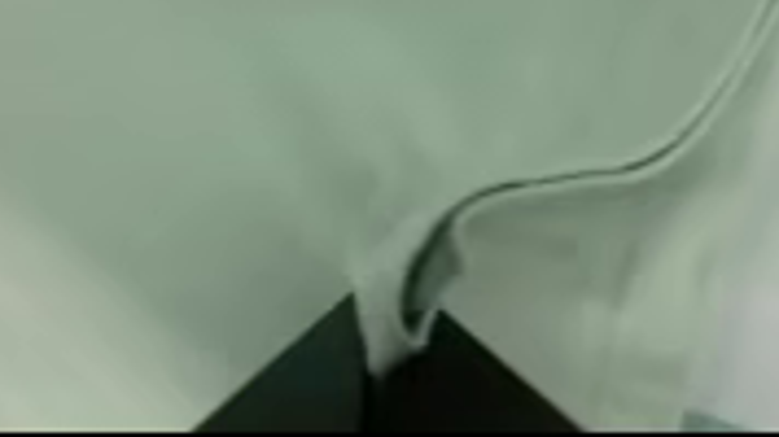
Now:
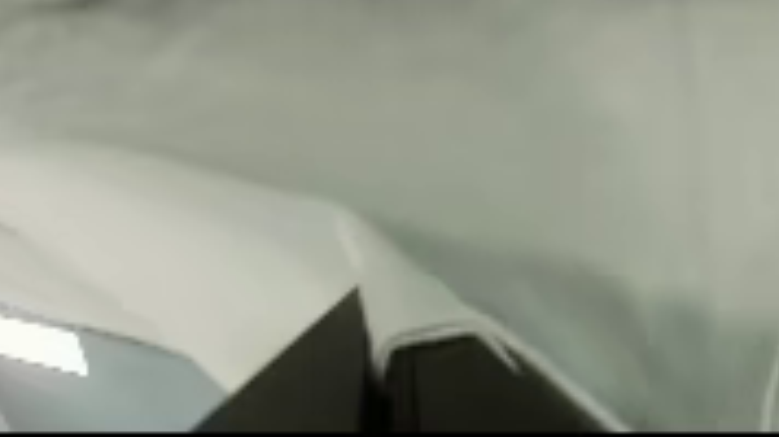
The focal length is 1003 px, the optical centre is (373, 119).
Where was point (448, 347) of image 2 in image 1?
on the gripper
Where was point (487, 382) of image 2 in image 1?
on the gripper
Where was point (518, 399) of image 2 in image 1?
on the gripper
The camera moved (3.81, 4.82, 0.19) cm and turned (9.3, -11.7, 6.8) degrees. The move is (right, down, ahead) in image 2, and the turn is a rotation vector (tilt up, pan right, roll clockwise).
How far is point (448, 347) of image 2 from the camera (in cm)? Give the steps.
Match in image 1: it moves with the camera, so can't triangulate
Depth ≈ 15.9 cm
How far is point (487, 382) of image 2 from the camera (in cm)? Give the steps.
Match in image 1: it moves with the camera, so can't triangulate
Depth ≈ 14.6 cm
